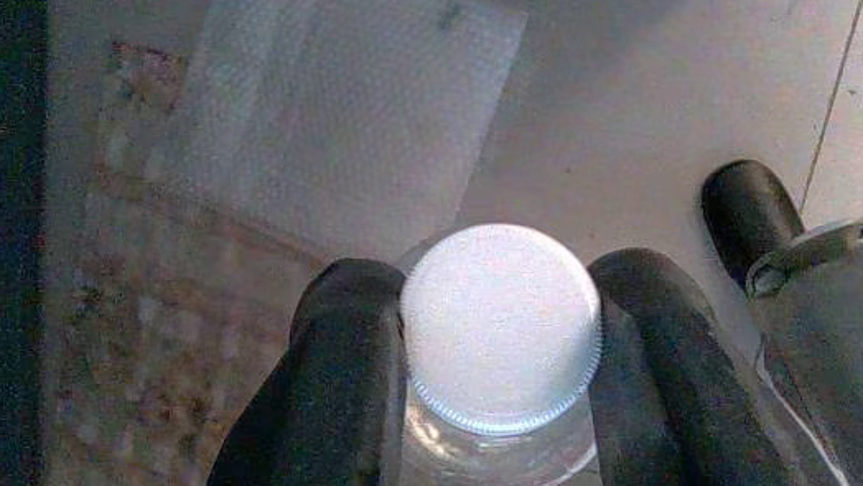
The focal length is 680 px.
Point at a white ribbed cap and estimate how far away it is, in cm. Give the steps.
Pixel: (501, 310)
Endpoints: (490, 224), (516, 434)
Size in pixels = √((516 - 490)² + (434 - 224)²) = 212 px
True size ≈ 2.9 cm
Distance from the camera = focal length × true size / size in pixels = 680 × 2.9 / 212 = 9.3 cm
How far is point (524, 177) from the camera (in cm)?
64.5
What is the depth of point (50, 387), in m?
0.85
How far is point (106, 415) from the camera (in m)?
0.84
